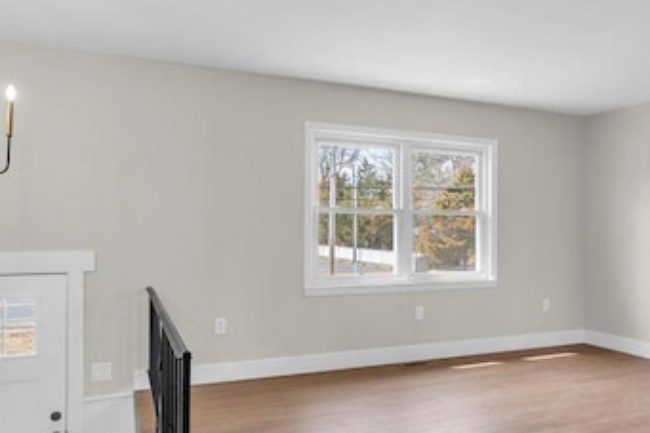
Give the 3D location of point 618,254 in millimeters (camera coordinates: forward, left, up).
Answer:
(5432, -2720, -353)

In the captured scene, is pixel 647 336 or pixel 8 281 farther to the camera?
pixel 647 336

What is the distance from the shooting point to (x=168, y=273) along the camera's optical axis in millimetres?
4384

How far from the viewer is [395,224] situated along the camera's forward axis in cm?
522

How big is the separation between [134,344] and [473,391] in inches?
92.5

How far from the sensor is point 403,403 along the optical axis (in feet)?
13.0

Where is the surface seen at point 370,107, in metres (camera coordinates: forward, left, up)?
(5.03, -0.38, 0.88)

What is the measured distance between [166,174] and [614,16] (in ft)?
9.94

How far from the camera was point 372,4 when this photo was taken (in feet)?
10.5

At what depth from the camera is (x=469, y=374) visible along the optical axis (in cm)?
467

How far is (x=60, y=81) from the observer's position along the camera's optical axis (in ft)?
13.8

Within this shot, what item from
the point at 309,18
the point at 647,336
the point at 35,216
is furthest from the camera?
the point at 647,336

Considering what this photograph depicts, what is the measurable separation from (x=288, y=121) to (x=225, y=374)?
1942 millimetres

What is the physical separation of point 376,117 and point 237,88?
1.14 m

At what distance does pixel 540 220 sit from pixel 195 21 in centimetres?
364

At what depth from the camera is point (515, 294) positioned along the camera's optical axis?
553 centimetres

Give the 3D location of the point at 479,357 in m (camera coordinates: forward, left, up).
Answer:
(5.25, -1.36, -1.24)

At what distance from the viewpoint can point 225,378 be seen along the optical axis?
178 inches

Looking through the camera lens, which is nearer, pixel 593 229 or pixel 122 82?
pixel 122 82

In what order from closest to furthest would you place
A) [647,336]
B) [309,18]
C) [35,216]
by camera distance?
1. [309,18]
2. [35,216]
3. [647,336]

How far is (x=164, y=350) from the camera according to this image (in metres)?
2.79

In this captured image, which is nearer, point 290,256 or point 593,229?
point 290,256

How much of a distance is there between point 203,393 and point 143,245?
42.9 inches
